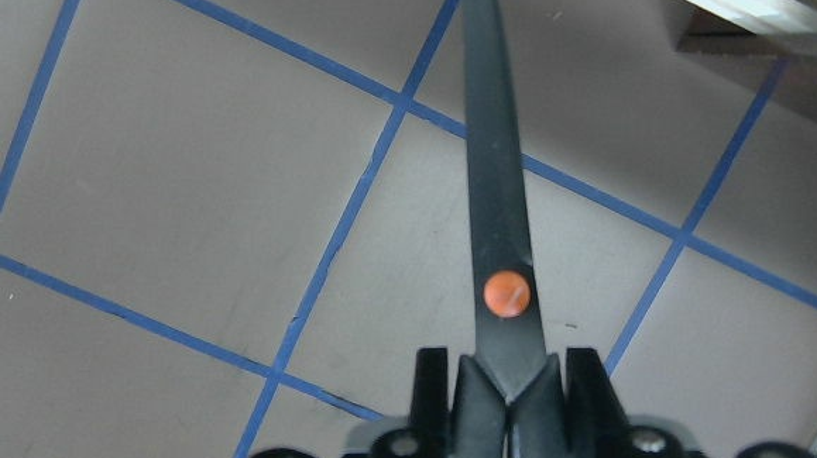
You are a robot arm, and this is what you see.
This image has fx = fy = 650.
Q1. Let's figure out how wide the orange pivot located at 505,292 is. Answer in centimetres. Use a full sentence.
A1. The orange pivot located at 505,292 has a width of 1.0 cm.

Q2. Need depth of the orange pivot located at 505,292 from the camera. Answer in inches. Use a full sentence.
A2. The orange pivot located at 505,292 is at a depth of 5.7 in.

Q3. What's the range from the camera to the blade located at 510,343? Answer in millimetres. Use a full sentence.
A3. The camera is separated from the blade located at 510,343 by 143 mm.

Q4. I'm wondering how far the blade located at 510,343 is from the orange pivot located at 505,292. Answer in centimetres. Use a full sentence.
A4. distance from the orange pivot located at 505,292 to the blade located at 510,343 is roughly 1.1 cm

